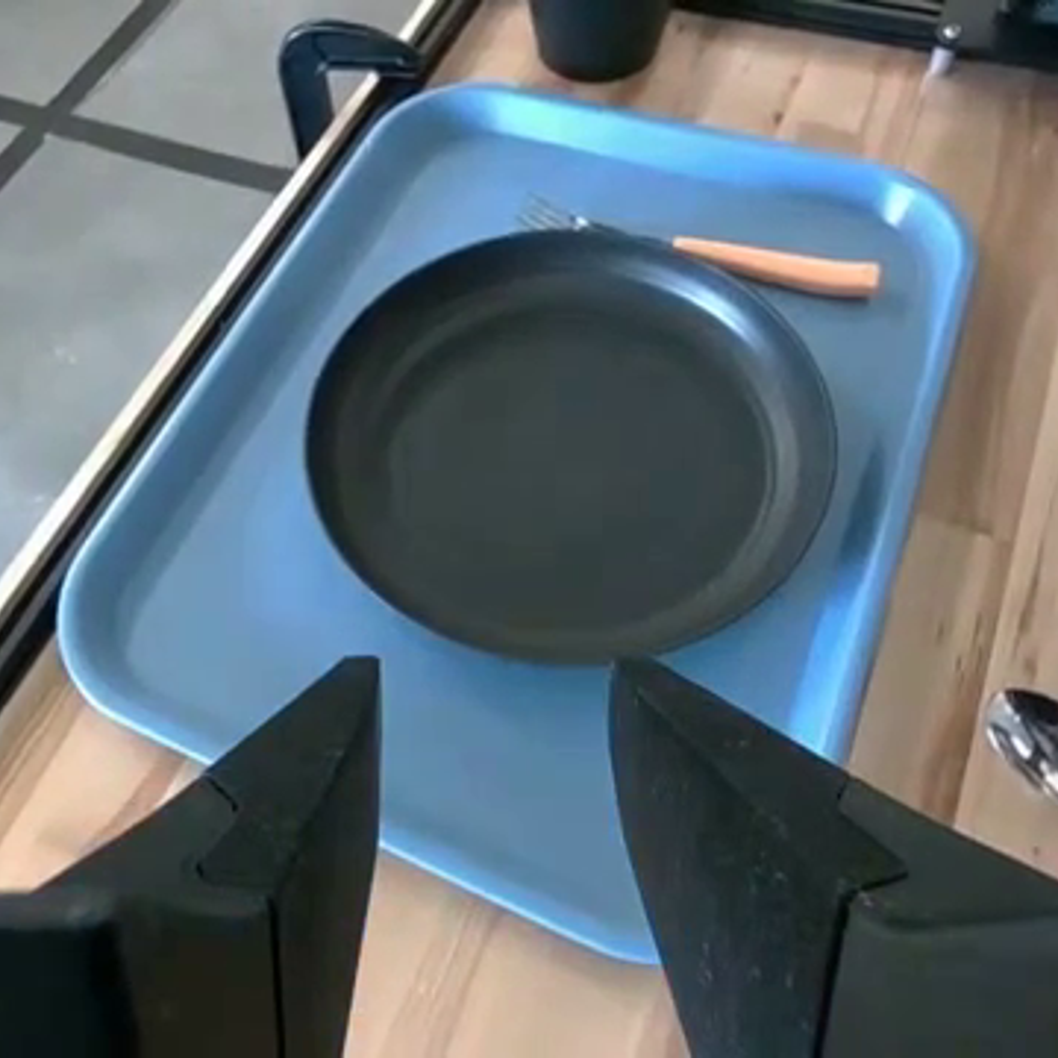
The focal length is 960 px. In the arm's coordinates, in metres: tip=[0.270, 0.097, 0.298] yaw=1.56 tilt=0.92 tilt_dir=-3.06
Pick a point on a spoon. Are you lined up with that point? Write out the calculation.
Spoon: at (1050, 745)
Spot straight below the gripper: (548, 1008)
Error right in the image ≈ 0.215 m
Error up in the image ≈ 0.093 m
Image right, in the arm's axes = (cos(yaw), sin(yaw)) = (cos(1.56), sin(1.56)) = (0.011, 1.000)
Image up, in the arm's axes = (-sin(yaw), cos(yaw)) = (-1.000, 0.011)
Move = error right · image right + error up · image up = 0.215 · (0.011, 1.000) + 0.093 · (-1.000, 0.011) = (-0.091, 0.216) m
Goal = tip + move = (0.270, 0.097) + (-0.091, 0.216) = (0.179, 0.313) m
Length of the move = √((-0.091)² + 0.216²) = 0.234 m
Lined up (within 0.02 m)? 0.234 ≥ 0.02, so no
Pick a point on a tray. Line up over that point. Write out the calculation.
Tray: at (216, 601)
Spot straight below the gripper: (548, 1008)
Error right in the image ≈ -0.151 m
Error up in the image ≈ 0.185 m
Image right, in the arm's axes = (cos(yaw), sin(yaw)) = (cos(1.56), sin(1.56)) = (0.011, 1.000)
Image up, in the arm's axes = (-sin(yaw), cos(yaw)) = (-1.000, 0.011)
Move = error right · image right + error up · image up = -0.151 · (0.011, 1.000) + 0.185 · (-1.000, 0.011) = (-0.187, -0.149) m
Goal = tip + move = (0.270, 0.097) + (-0.187, -0.149) = (0.083, -0.052) m
Length of the move = √((-0.187)² + (-0.149)²) = 0.239 m
Lined up before the move (within 0.02 m)? 0.239 ≥ 0.02, so no
